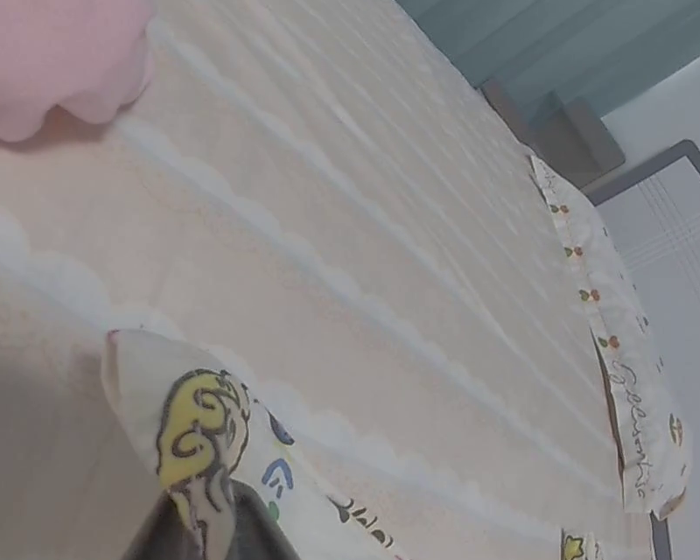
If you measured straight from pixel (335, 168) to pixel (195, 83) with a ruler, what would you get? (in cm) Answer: 10.2
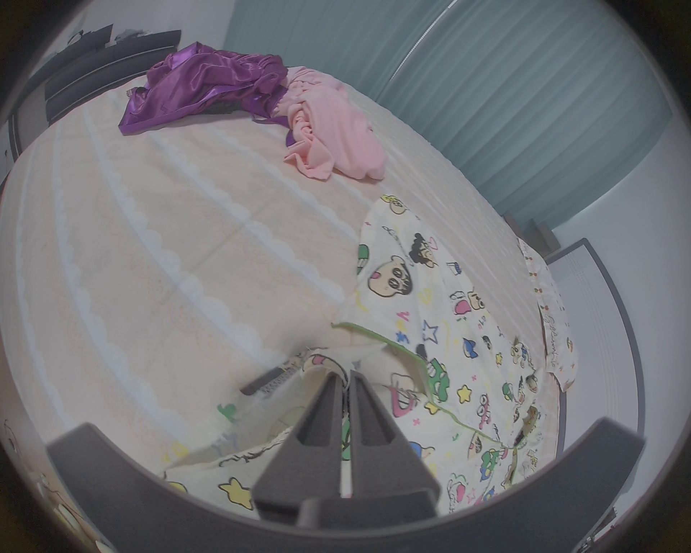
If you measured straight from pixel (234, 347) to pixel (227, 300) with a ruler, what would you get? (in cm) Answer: 3.5
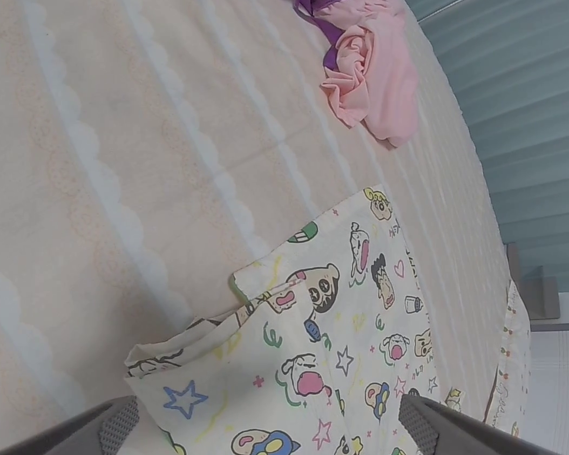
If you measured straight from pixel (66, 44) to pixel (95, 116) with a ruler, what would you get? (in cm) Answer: 6.3
